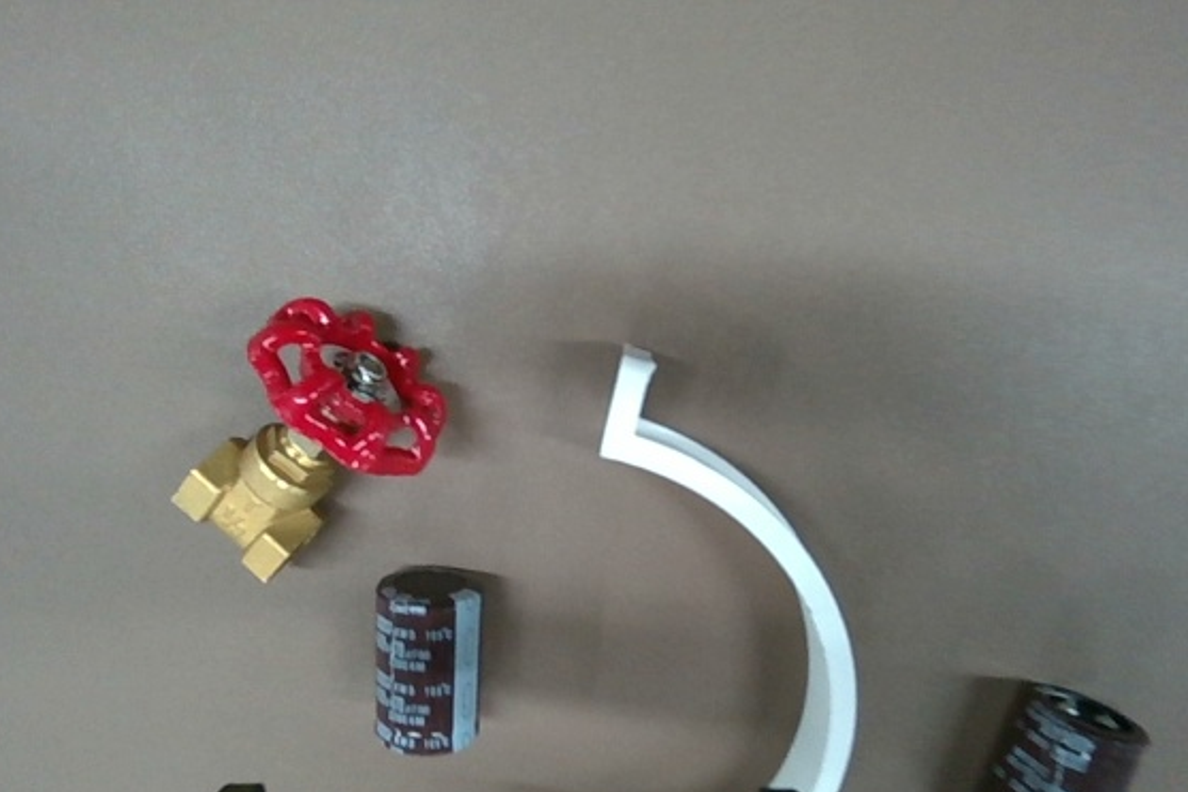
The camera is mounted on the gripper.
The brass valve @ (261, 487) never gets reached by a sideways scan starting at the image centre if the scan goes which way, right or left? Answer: Right
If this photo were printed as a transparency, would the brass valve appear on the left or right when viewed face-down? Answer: Right
